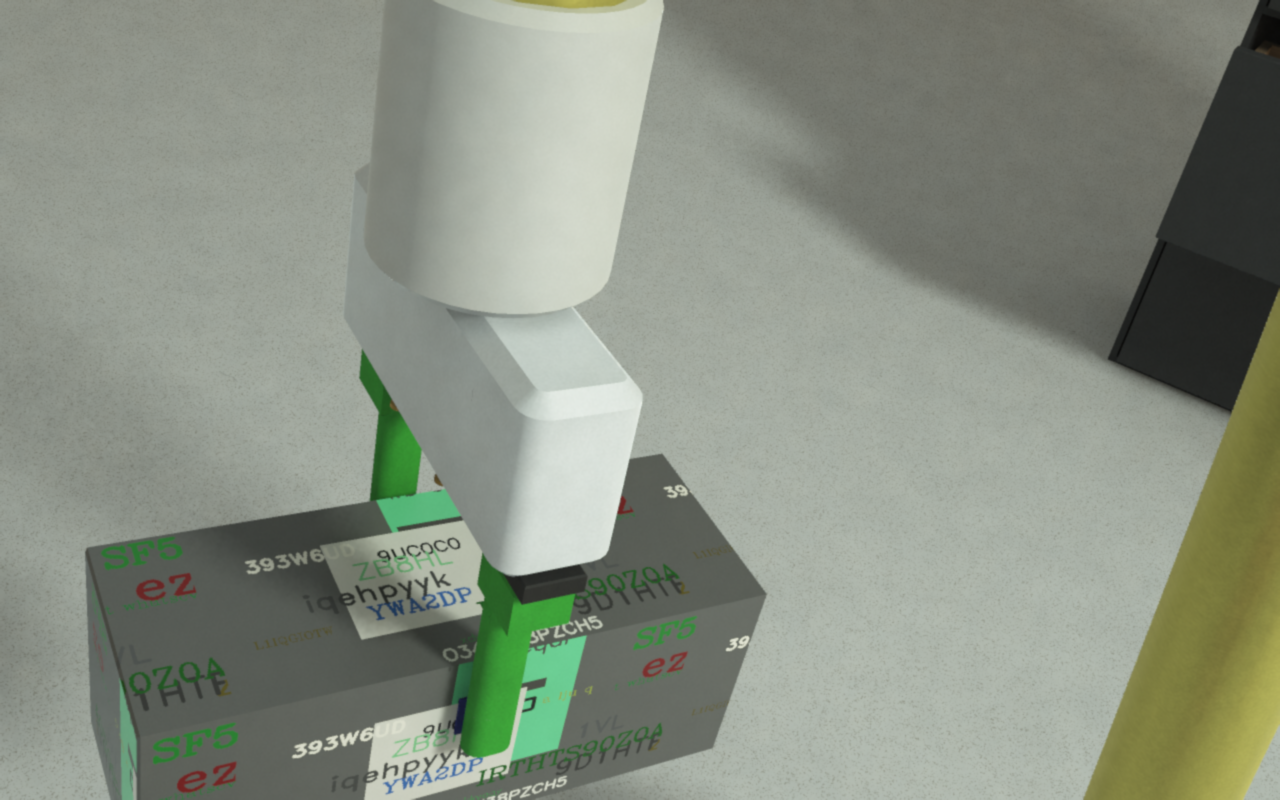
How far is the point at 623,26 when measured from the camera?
0.295 metres

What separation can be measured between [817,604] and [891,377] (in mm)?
324

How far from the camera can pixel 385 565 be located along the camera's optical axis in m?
0.403

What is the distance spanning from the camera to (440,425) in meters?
0.348

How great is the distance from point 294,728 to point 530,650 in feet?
0.218

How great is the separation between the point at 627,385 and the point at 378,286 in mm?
95

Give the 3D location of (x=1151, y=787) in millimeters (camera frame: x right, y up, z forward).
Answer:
(179, -136, 489)

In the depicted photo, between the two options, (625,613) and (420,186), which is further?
(625,613)

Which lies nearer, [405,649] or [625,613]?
[405,649]

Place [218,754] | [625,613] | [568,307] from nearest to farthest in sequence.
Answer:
[568,307] → [218,754] → [625,613]

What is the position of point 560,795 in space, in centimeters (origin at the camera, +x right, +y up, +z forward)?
(-4.5, -22.2, 78.3)

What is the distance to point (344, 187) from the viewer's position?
133.8cm

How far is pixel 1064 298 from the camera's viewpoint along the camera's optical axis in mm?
1403

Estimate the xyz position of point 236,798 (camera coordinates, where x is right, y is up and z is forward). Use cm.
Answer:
(-10.7, -10.5, 36.9)

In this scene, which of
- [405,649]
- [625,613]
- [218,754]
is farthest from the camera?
[625,613]

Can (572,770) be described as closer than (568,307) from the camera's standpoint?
No

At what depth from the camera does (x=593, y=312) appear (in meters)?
1.224

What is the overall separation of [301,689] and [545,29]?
0.181 metres

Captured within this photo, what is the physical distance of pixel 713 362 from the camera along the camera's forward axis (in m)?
1.190

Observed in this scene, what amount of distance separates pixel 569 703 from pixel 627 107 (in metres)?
0.187

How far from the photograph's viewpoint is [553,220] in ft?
1.027

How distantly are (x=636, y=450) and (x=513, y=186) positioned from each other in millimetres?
766

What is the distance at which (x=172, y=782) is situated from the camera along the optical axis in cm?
35.4
